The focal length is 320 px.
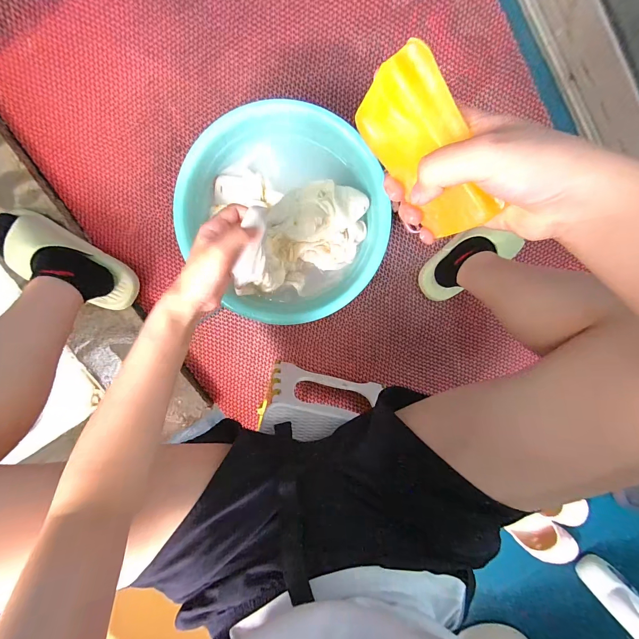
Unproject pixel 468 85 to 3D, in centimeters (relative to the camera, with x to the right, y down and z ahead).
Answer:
(27.2, -42.9, 58.9)

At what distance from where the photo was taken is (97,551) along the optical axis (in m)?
0.246

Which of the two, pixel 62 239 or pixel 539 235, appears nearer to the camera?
pixel 539 235

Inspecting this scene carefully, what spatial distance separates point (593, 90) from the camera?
1.796ft

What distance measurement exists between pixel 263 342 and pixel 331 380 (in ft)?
0.531

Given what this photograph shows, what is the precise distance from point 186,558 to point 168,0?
0.833 metres

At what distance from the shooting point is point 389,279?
0.658 m

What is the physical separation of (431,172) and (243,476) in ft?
1.186

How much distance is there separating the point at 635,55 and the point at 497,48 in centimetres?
19.9

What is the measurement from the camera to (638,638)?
24.71 inches

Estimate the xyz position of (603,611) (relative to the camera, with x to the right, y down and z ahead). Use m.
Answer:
(0.602, 0.619, 0.681)

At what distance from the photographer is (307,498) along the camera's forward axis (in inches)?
14.41

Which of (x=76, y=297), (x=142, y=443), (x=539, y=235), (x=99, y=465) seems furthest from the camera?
(x=76, y=297)

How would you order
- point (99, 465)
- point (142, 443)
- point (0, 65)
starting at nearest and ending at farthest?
point (99, 465) < point (142, 443) < point (0, 65)

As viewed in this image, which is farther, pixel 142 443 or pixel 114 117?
pixel 114 117

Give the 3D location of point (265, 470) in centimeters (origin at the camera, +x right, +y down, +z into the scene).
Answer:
(-6.5, 18.1, 38.4)

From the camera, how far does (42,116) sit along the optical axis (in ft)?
1.890

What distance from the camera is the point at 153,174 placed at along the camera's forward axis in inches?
24.02

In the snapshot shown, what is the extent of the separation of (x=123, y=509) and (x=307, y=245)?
1.376 ft

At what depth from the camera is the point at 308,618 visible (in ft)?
0.649

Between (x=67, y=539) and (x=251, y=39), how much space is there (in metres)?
0.735

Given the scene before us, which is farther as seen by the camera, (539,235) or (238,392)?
(238,392)

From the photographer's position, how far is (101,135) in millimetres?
591
